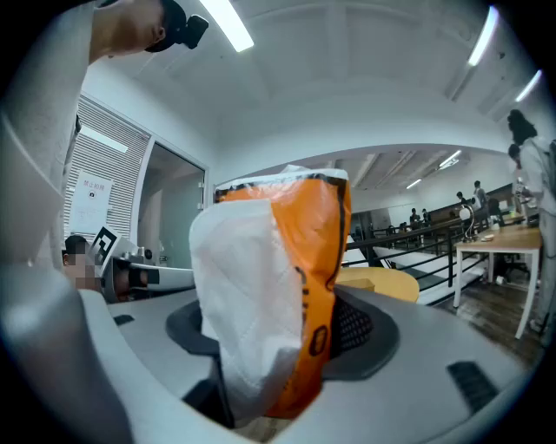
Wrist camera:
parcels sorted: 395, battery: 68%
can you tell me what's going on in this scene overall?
a packet is right up close in front of the camera, with dark gripper parts around it. behind it is a bright indoor space with strip lights, a black railing and a wooden-topped table on the right. a few people are around, including one leaning in at the top left.
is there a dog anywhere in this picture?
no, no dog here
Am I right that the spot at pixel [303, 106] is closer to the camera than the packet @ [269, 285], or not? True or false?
false
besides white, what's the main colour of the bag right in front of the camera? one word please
orange
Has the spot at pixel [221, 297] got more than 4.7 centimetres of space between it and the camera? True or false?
true
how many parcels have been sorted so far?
395 parcels have been sorted so far.
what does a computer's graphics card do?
it handles the work of drawing images and video so they can be shown on the screen.
